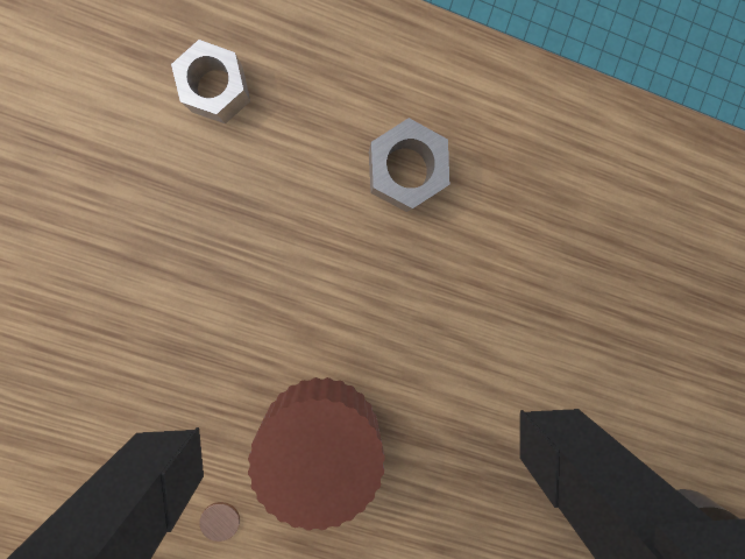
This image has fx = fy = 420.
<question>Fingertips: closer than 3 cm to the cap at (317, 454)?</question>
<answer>No.</answer>
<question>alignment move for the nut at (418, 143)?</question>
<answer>Right 2.6 cm, up 8.8 cm.</answer>
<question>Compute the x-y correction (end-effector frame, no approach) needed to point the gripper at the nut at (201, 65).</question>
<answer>Left 6.5 cm, up 12.0 cm.</answer>
